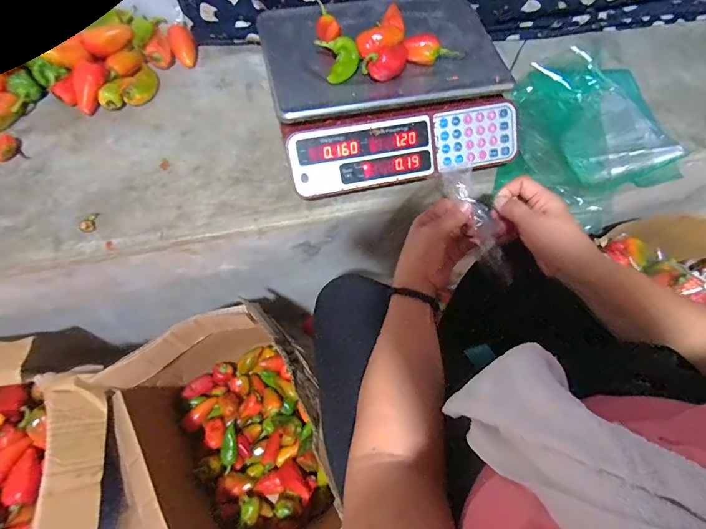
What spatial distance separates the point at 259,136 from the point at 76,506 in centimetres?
61.1

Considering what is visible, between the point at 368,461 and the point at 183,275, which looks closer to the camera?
the point at 368,461

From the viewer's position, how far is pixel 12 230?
508mm

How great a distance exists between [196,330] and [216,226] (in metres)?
0.187

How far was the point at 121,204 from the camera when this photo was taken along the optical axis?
0.536m

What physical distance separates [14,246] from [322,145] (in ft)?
1.449

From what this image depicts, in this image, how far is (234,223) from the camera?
1.738 feet

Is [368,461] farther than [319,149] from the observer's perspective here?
No

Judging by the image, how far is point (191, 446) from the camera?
76.6 centimetres

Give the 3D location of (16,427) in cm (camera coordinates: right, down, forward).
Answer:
(-52.6, 25.5, 56.8)

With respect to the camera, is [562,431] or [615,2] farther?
[615,2]

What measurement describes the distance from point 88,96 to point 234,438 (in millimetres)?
687

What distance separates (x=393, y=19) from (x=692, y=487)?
581 mm

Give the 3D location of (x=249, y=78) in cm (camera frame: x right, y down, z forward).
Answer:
(-19.1, -34.5, 67.2)

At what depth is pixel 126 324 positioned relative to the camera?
729 mm

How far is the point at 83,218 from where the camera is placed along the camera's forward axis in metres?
0.518

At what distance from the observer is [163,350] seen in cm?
57.5

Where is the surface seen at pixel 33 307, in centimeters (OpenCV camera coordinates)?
(-52.5, 7.0, 59.6)

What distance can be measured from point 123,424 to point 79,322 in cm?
24.3

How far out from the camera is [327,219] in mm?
542

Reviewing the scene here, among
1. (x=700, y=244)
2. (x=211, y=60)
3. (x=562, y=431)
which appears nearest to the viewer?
(x=562, y=431)

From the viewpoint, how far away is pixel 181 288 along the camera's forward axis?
645mm

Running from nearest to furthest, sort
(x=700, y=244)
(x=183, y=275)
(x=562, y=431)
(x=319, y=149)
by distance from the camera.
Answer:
(x=562, y=431), (x=319, y=149), (x=183, y=275), (x=700, y=244)
